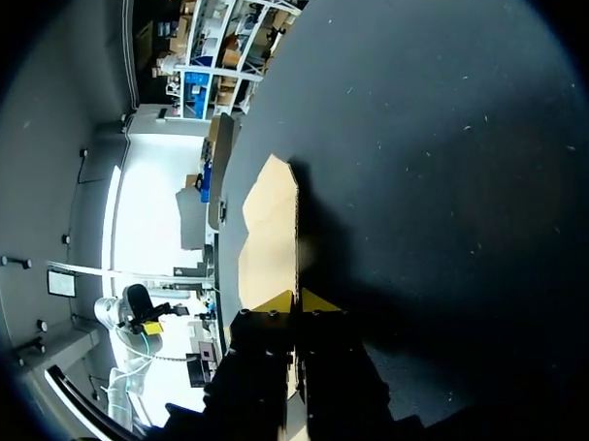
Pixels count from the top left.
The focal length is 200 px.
Question: Measure how far pixel (x=250, y=139) and pixel (x=234, y=126) are from each other. Use feet. Answer in JSON.
Answer: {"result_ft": 6.9}

Question: I want to know how far pixel (x=406, y=92) is from the camera. Use feet. Answer in JSON.
Answer: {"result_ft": 0.2}

Question: What is the depth value of pixel (x=234, y=126) in feet? Answer in JSON.
Answer: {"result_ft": 7.0}

Question: Farther one, pixel (x=348, y=87) or pixel (x=230, y=131)? Answer in JSON.
Answer: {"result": "pixel (x=230, y=131)"}

